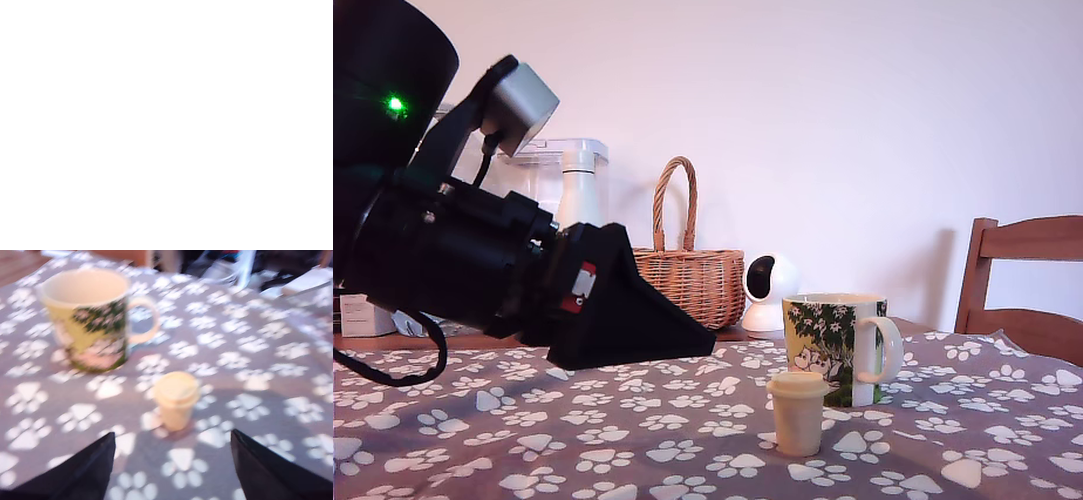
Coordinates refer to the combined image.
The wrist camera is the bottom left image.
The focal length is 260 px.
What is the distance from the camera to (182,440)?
0.694 feet

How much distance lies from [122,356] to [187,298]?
0.578 ft

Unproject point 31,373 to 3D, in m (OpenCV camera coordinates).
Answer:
(-0.137, -0.002, 0.263)

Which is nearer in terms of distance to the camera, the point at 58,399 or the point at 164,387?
the point at 164,387

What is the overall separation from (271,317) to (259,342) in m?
0.06

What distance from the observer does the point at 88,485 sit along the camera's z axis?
0.10 metres

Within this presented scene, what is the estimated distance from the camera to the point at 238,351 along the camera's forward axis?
0.30m

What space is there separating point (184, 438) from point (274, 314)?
0.24m

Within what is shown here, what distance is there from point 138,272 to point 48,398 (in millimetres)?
299

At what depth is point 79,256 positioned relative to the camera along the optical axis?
506 millimetres

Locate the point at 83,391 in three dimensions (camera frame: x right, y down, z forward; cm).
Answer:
(-7.8, 1.5, 24.4)

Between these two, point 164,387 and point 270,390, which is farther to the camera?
point 270,390

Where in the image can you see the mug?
(94, 318)

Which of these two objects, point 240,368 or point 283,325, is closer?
point 240,368

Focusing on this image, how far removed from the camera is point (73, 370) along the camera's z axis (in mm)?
270

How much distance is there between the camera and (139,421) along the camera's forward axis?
0.22m

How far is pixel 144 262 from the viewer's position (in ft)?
1.89

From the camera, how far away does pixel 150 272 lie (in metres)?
0.46
